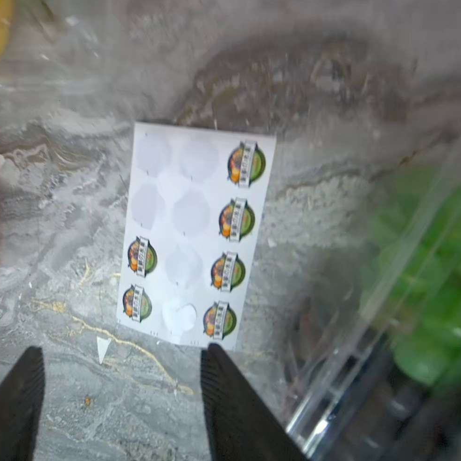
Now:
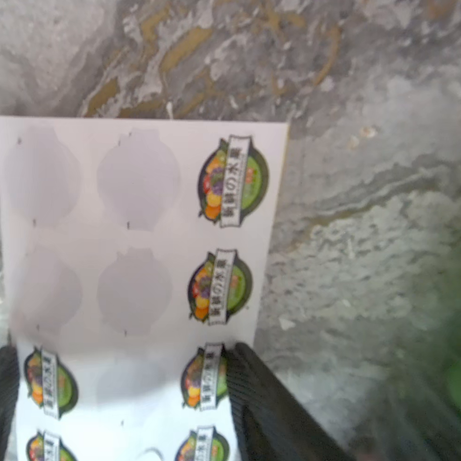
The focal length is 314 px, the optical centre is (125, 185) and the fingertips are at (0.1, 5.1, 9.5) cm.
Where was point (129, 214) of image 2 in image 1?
[193, 174]
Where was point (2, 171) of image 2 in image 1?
[135, 147]
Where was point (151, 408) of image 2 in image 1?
[193, 280]
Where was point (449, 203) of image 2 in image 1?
[366, 184]
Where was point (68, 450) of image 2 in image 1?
[147, 296]
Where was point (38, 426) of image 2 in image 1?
[132, 283]
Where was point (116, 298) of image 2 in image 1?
[181, 215]
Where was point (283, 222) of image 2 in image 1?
[272, 185]
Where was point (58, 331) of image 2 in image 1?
[150, 229]
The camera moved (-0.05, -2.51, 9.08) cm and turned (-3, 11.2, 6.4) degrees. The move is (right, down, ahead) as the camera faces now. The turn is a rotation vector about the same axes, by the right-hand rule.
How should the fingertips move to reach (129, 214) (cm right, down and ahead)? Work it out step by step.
Match in image 1: (193, 174)
Lens distortion: small
With the camera's turn undone = (193, 174) rotated by (3, -11.2, -6.4) degrees = (128, 154)
Shift in y = 154 − 214 = -60 px
Pixels from centre = 154 − 185 = -31 px
Depth = (focal length × move down − pixels from centre × move ahead) / shift = (314 × (-2.51) − (-31) × 9.08) / (-60) = (-788.14 − (-281.48)) / (-60) = -506.66 / (-60) = 8.4 cm
Right of the camera = (x − centre x) × depth / focal length = (129 − 125) × 8.4 / 314 = 0.1 cm
Down from the camera = (y − centre y) × depth / focal length = (214 − 185) × 8.4 / 314 = 0.8 cm
Offset = (right, down, depth) − fingertips = (0.1, 0.8, 8.4) − (0.1, 5.1, 9.5) = (0.0, -4.3, -1.1) cm
Would the fingertips close on that exact spot? no
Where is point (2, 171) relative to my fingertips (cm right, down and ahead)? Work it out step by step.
Match in image 1: (135, 147)
Lens distortion: small
With the camera's turn undone = (135, 147) rotated by (3, -11.2, -6.4) degrees = (68, 132)
Shift in x = 68 − 2 = 66 px
Pixels from centre = 68 − 125 = -57 px
Depth = (focal length × move right − pixels from centre × move ahead) / shift = (314 × (-0.05) − (-57) × 9.08) / 66 = (-15.7 − (-517.56)) / 66 = 501.86 / 66 = 7.6 cm
Right of the camera = (x − centre x) × depth / focal length = (2 − 125) × 7.6 / 314 = -3.0 cm
Down from the camera = (y − centre y) × depth / focal length = (171 − 185) × 7.6 / 314 = -0.3 cm
Offset = (right, down, depth) − fingertips = (-3.0, -0.3, 7.6) − (0.1, 5.1, 9.5) = (-3.1, -5.4, -1.9) cm
Would the fingertips close on that exact spot? no
